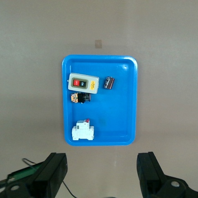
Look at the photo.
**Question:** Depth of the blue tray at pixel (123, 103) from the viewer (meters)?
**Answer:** Its depth is about 0.608 meters.

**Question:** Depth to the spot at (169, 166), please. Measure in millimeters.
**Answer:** 646 millimeters from the camera.

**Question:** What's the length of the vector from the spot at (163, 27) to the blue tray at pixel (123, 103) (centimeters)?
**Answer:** Estimated: 31.3 centimeters.

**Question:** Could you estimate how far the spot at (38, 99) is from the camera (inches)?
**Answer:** Around 24.2 inches.

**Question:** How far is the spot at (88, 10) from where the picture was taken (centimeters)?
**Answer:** I'd estimate 56.0 centimeters.

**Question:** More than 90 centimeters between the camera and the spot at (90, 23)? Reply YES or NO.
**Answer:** NO

